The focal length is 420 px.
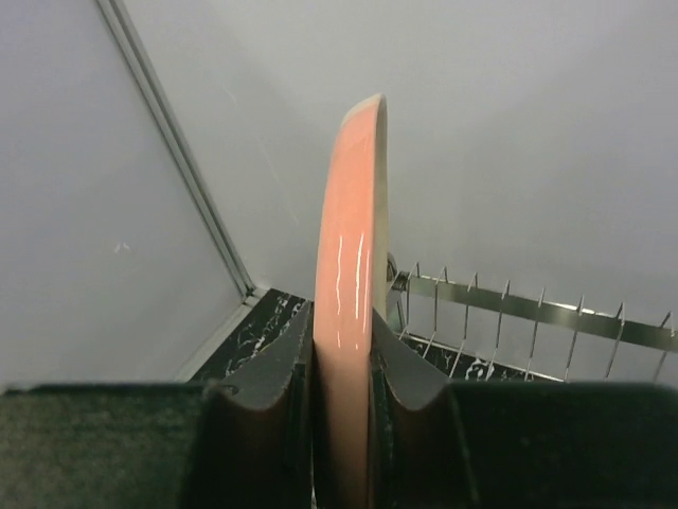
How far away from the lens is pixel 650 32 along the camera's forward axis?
342 millimetres

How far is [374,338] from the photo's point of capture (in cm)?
10.6

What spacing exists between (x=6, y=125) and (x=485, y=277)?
709mm

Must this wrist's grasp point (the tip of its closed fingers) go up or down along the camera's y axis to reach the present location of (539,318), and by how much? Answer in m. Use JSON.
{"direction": "down", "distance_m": 0.033}

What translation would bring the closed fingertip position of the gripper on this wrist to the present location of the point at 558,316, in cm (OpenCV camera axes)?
(18.8, 3.0, 20.6)

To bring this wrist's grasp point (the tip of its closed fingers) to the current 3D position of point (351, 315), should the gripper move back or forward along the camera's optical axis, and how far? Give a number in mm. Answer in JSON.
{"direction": "back", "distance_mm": 51}

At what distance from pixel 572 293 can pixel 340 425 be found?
0.560 m

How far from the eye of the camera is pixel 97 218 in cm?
69.5

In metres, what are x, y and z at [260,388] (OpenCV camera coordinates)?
(-0.015, 0.024, 0.075)

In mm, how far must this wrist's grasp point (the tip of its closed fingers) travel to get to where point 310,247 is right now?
656

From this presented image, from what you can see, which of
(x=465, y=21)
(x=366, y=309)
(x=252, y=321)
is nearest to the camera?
(x=366, y=309)

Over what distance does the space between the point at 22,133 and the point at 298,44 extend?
0.412m

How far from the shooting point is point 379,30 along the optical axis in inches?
17.92

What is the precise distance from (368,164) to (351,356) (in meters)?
0.050

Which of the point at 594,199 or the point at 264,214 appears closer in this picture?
the point at 594,199

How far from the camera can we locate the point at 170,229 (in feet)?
2.689

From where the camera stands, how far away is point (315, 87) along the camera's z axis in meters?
0.547

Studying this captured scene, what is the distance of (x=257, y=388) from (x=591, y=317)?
345 millimetres

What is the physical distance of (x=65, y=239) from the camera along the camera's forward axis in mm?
659

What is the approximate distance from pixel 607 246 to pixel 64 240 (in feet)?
2.557

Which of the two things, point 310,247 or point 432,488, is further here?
point 310,247

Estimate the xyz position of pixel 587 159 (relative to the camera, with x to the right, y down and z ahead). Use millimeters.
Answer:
(258, -105, 434)

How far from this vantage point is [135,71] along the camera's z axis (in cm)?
67.8

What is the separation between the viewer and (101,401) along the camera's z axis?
0.033 meters

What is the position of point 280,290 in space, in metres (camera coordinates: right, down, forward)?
(-0.149, 0.073, 0.981)

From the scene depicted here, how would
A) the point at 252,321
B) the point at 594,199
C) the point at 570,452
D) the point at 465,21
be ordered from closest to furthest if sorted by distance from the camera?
the point at 570,452
the point at 465,21
the point at 594,199
the point at 252,321
